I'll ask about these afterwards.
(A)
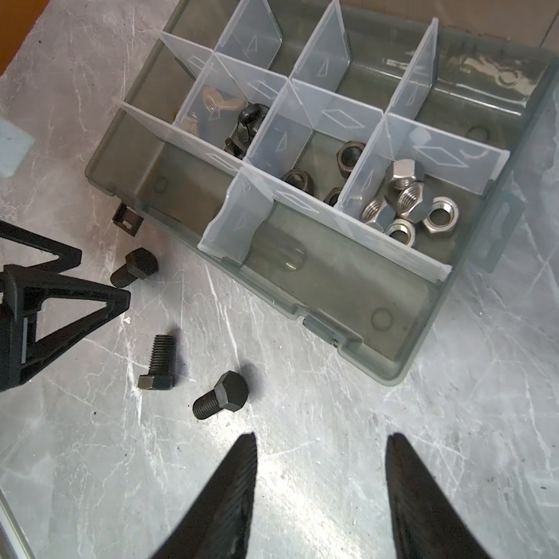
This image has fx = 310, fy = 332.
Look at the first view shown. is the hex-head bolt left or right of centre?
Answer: left
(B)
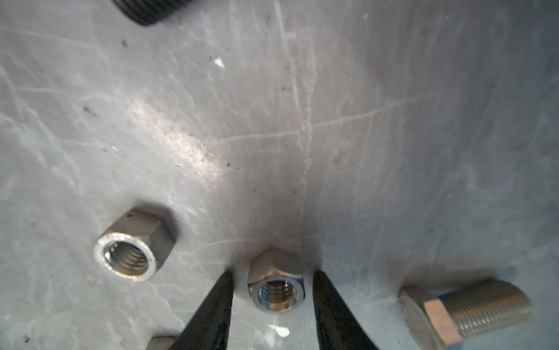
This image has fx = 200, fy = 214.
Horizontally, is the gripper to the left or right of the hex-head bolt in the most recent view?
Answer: left
